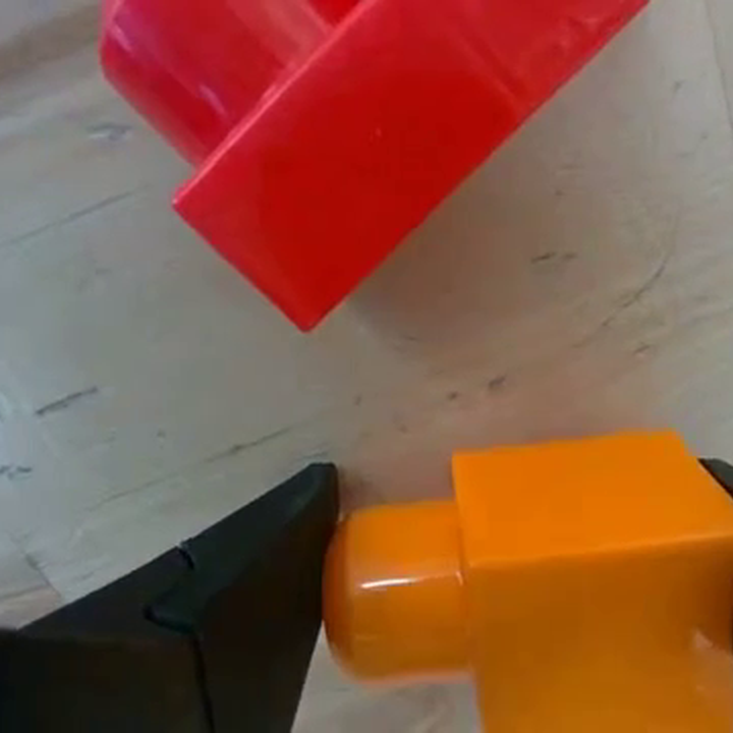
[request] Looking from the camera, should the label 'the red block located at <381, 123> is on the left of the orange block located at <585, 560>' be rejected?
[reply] no
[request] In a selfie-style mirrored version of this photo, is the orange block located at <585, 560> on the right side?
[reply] no
